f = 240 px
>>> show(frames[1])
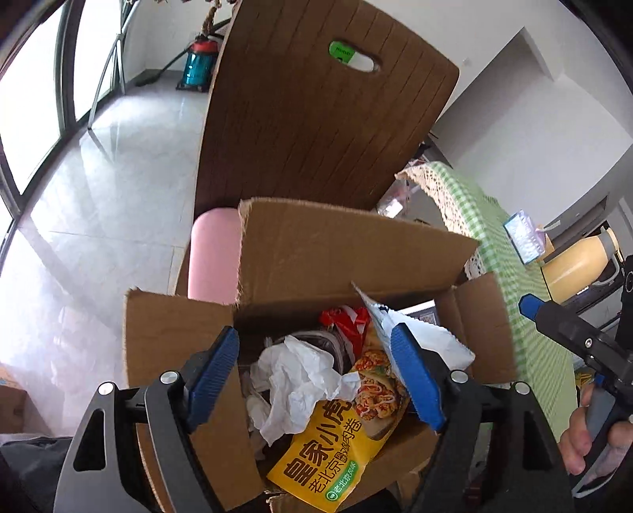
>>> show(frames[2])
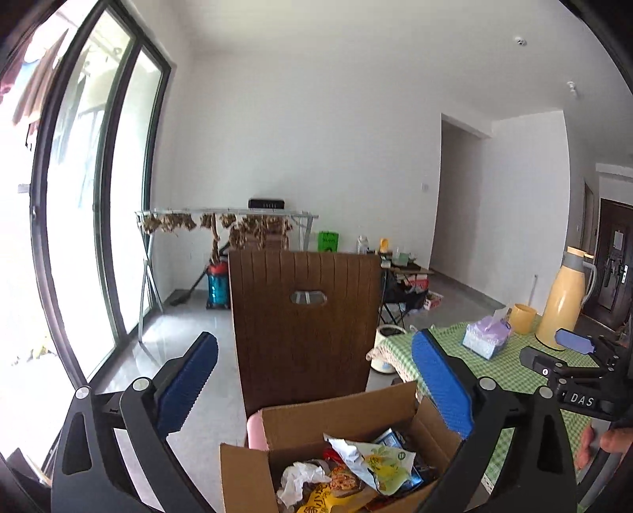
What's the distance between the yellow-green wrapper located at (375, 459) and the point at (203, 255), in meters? 2.470 m
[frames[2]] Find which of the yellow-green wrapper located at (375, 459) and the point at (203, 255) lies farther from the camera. the point at (203, 255)
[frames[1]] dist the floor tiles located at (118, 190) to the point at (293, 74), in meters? 1.015 m
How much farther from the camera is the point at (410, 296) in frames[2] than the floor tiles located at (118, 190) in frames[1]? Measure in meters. 0.836 m
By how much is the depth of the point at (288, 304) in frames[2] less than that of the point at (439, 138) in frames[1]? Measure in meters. 2.601 m
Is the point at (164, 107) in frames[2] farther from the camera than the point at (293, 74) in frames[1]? yes
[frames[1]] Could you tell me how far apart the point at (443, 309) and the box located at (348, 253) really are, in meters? 0.214 m
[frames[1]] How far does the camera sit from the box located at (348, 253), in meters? 0.183 m
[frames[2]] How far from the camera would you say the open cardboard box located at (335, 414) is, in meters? 0.343 m
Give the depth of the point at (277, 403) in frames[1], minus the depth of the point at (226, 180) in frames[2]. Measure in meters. -1.944 m
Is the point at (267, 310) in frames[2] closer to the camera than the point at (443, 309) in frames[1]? no
